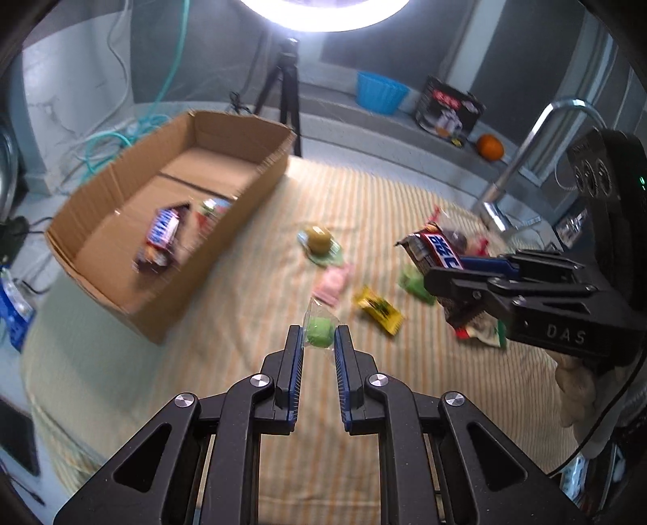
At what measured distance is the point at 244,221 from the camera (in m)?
0.23

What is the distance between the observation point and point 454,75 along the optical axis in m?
0.37

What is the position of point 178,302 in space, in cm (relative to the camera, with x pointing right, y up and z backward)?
(-10.5, -2.6, -16.5)

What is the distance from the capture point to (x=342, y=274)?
236 mm

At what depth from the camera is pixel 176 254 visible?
19.7cm

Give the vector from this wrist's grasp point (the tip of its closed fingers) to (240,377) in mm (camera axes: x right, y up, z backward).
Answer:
(-58, -47, -36)

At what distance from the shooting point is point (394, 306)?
23.0cm

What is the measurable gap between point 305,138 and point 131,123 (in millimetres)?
356

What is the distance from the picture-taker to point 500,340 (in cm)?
22.8

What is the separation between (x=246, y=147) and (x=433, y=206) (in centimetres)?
28.5

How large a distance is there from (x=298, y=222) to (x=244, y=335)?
5.23 inches

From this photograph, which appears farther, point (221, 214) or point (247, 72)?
point (247, 72)

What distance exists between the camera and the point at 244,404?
0.07 m

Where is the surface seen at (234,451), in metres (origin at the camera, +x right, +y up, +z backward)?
(-0.022, -0.047, -0.048)

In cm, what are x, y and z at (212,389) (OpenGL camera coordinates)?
(-7.9, -8.9, -15.7)

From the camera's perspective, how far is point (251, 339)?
0.19 meters

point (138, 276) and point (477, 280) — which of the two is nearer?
point (477, 280)

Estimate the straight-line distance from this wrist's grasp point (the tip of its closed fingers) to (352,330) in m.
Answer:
0.09

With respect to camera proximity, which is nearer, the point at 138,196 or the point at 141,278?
the point at 141,278

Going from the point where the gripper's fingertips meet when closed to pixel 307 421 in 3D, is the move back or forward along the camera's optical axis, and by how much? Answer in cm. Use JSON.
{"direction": "forward", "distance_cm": 2.8}

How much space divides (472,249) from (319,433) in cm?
25.4

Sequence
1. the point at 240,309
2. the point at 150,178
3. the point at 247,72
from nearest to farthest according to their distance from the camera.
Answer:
the point at 240,309, the point at 150,178, the point at 247,72

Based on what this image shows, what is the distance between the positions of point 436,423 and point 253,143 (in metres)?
0.33

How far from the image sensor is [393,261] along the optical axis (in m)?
0.26

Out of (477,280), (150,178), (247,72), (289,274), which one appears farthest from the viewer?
(247,72)

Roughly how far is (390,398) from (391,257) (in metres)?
0.21

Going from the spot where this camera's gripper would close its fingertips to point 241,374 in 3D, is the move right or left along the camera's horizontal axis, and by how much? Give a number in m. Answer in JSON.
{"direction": "left", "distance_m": 0.058}
